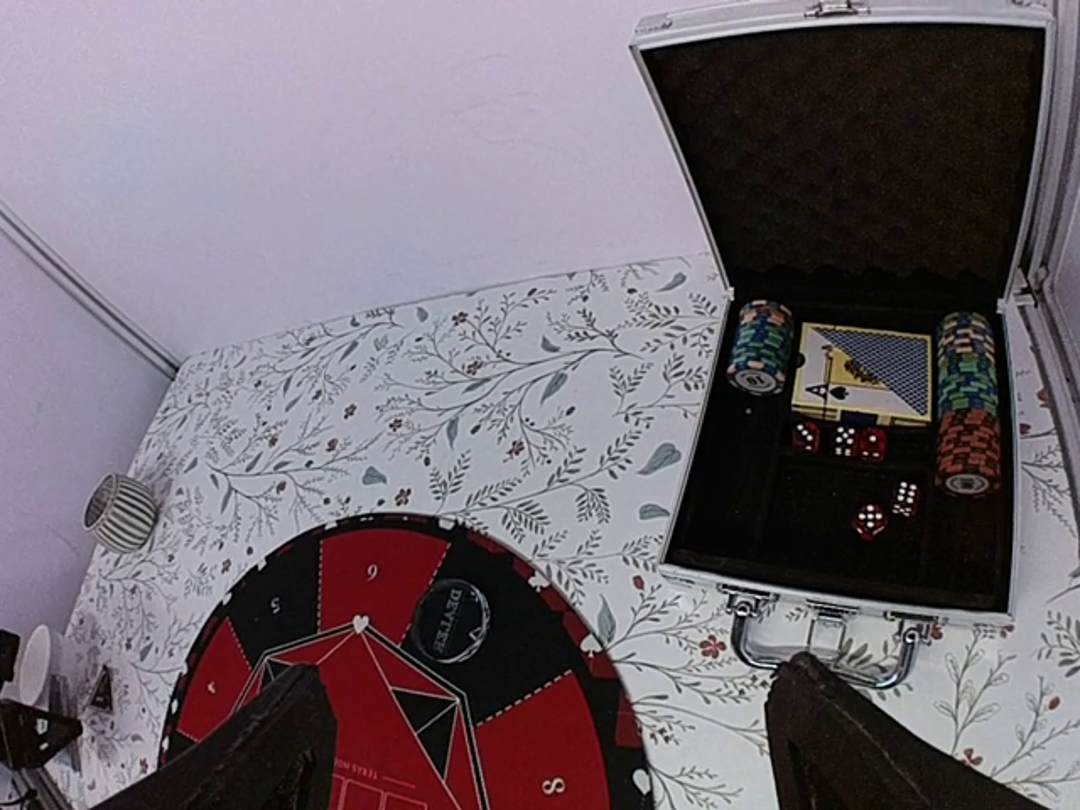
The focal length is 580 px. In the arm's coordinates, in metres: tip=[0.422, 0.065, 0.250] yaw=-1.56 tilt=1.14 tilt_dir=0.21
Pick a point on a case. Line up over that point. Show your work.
Case: pixel (874, 151)
Spot straight below the gripper: (726, 742)
Gap right in the picture ~ 0.160 m
Gap up in the picture ~ 0.240 m
Picture right, in the arm's axes = (cos(yaw), sin(yaw)) = (cos(-1.56), sin(-1.56)) = (0.011, -1.000)
Picture up, in the arm's axes = (-sin(yaw), cos(yaw)) = (1.000, 0.011)
Move = gap right * picture right + gap up * picture up = 0.160 * (0.011, -1.000) + 0.240 * (1.000, 0.011) = (0.242, -0.157) m
Target = tip + move = (0.422, 0.065) + (0.242, -0.157) = (0.664, -0.092) m
Distance to move = sqrt(0.242**2 + (-0.157)**2) = 0.288 m
Lined up to begin with (within 0.02 m)? 0.288 >= 0.02, so no
